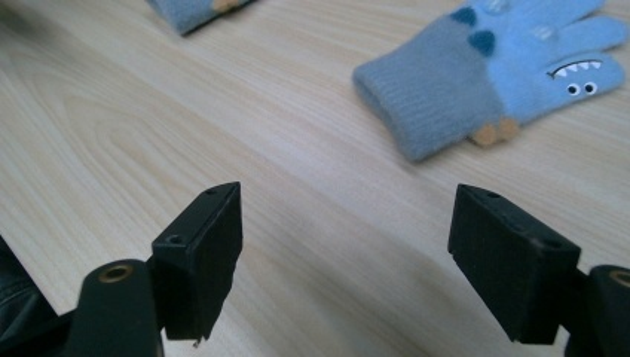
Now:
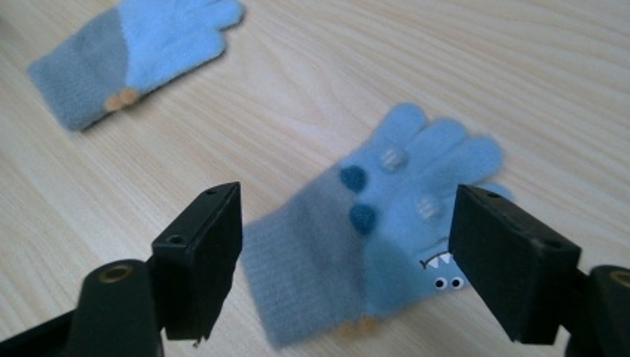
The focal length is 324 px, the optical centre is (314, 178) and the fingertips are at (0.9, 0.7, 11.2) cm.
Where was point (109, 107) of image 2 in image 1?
[216, 8]
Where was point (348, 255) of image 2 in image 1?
[473, 73]
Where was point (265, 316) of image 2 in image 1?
[403, 117]
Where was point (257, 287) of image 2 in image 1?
[391, 95]
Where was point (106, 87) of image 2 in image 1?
out of view
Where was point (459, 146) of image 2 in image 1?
out of view
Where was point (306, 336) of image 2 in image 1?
[445, 145]
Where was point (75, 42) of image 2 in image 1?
out of view
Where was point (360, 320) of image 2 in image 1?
[500, 121]
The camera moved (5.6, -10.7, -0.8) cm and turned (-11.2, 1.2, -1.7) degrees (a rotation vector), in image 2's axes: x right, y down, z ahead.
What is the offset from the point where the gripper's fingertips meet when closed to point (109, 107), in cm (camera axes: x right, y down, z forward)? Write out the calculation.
Match in image 1: (216, 8)
Lens distortion: small
Corrected for the turn = (216, 8) rotated by (11.2, -1.2, 1.7) degrees = (201, -89)
Parallax in y = -89 - 107 = -196 px
Pixels from centre = -89 - 178 = -267 px
Depth = (focal length * move down - pixels from centre * move ahead) / parallax = (324 * (-10.7) - (-267) * (-0.8)) / (-196) = (-3466.8 - 213.6) / (-196) = -3680.4 / (-196) = 18.8 cm
Right of the camera = (x - centre x) * depth / focal length = (109 - 314) * 18.8 / 324 = -11.9 cm
Down from the camera = (y - centre y) * depth / focal length = (107 - 178) * 18.8 / 324 = -4.1 cm
From the fingertips = (right, down, depth) - fingertips = (-11.9, -4.1, 18.8) - (0.9, 0.7, 11.2) = (-12.8, -4.8, 7.6) cm
Between the fingers? no
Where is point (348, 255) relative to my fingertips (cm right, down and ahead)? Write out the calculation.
Match in image 1: (473, 73)
Lens distortion: small
Corrected for the turn = (473, 73) rotated by (11.2, -1.2, 1.7) degrees = (482, 4)
Parallax in y = 4 - 255 = -251 px
Pixels from centre = 4 - 178 = -174 px
Depth = (focal length * move down - pixels from centre * move ahead) / parallax = (324 * (-10.7) - (-174) * (-0.8)) / (-251) = (-3466.8 - 139.2) / (-251) = -3606 / (-251) = 14.4 cm
Right of the camera = (x - centre x) * depth / focal length = (348 - 314) * 14.4 / 324 = 1.5 cm
Down from the camera = (y - centre y) * depth / focal length = (255 - 178) * 14.4 / 324 = 3.4 cm
From the fingertips = (right, down, depth) - fingertips = (1.5, 3.4, 14.4) - (0.9, 0.7, 11.2) = (0.6, 2.7, 3.2) cm
Between the fingers? no
